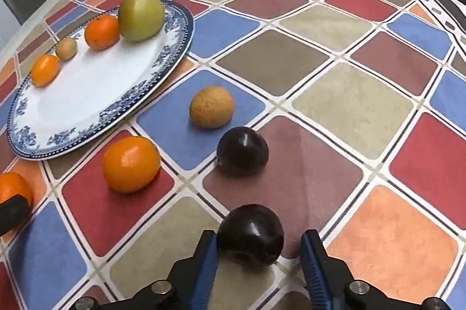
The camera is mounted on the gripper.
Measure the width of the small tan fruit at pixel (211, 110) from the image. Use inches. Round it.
Just about 1in.
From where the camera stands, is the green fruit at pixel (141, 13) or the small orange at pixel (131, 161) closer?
It looks like the small orange is nearer.
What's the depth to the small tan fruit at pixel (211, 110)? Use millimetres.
It's roughly 150mm from the lens.
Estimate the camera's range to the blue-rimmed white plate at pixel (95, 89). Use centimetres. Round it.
19cm, roughly.
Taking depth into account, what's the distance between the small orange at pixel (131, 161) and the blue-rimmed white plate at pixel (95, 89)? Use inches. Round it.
~5in
